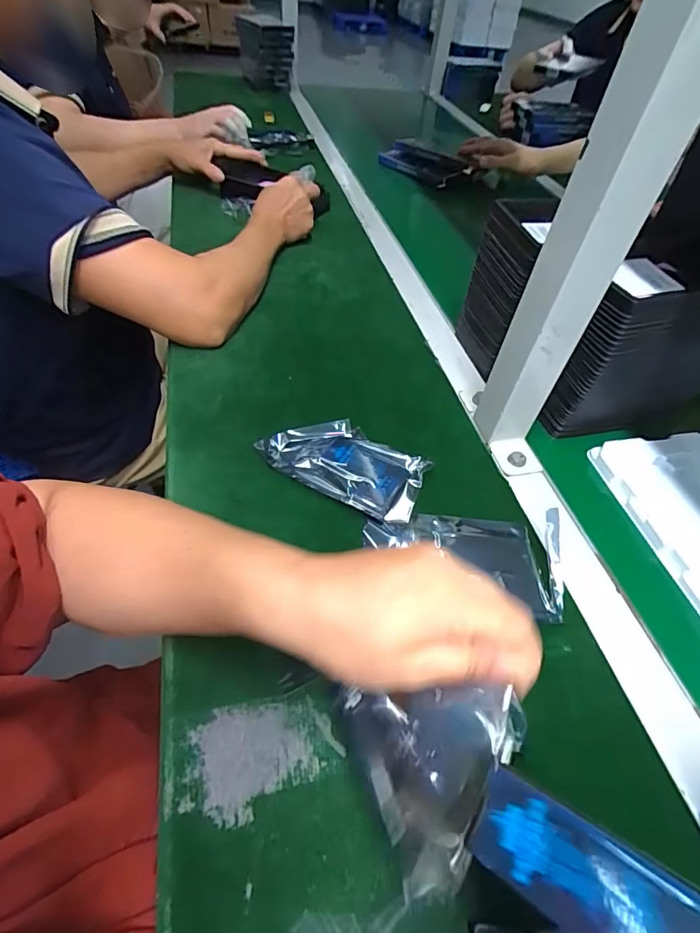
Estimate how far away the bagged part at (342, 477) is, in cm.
40.2
